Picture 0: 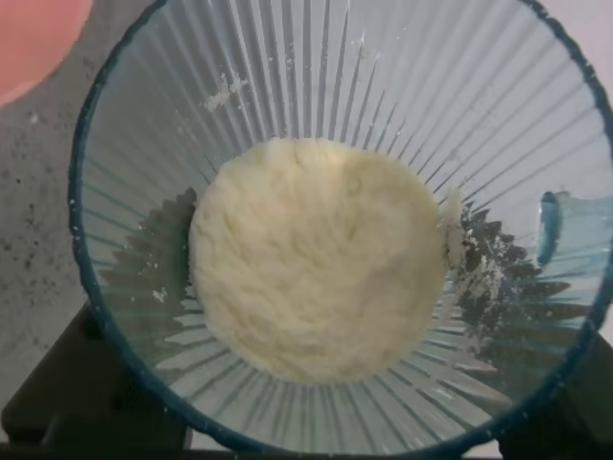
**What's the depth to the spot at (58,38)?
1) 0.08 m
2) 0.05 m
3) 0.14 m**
3

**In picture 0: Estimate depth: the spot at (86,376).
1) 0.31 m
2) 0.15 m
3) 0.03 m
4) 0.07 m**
4

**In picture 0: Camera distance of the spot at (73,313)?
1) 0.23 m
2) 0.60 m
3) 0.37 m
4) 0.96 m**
1

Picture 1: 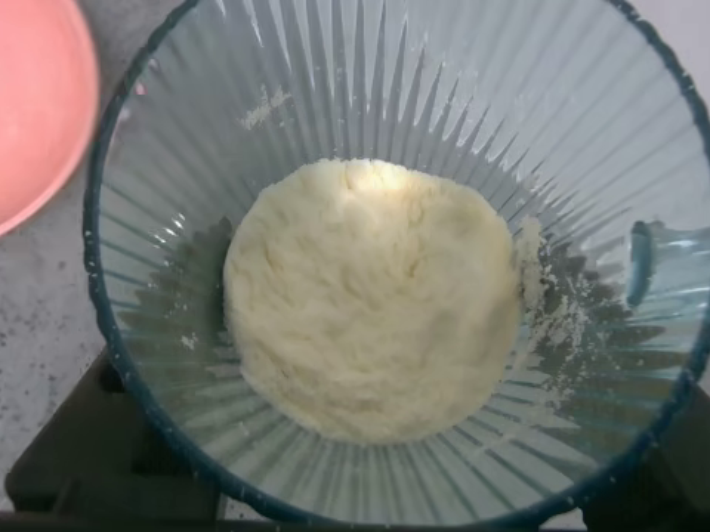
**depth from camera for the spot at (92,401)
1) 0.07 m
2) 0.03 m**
1

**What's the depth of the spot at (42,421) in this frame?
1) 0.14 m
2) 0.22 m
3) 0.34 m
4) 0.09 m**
2

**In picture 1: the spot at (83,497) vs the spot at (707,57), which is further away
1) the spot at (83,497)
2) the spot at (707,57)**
2

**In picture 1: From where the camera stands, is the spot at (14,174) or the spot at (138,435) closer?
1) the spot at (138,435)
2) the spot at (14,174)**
1

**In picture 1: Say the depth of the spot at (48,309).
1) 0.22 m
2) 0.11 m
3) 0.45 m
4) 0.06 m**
1

